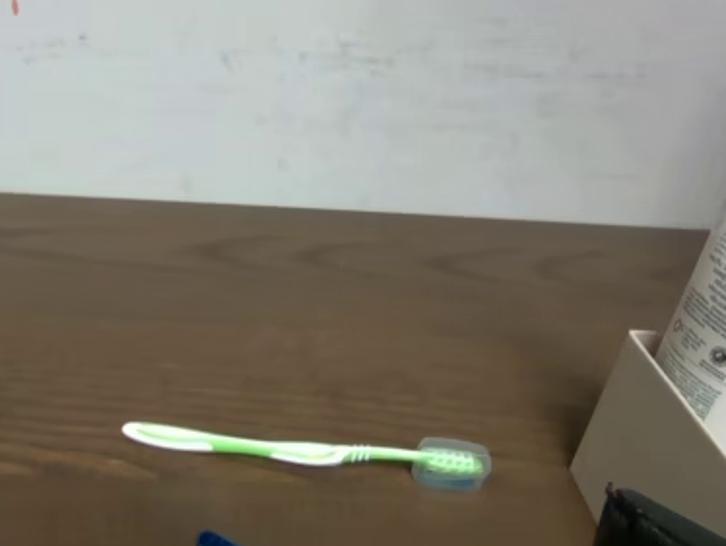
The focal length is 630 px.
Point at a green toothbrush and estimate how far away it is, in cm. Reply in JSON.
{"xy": [453, 465], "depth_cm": 31.4}
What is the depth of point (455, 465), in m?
0.314
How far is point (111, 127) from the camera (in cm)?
57.3
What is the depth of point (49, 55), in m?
0.539
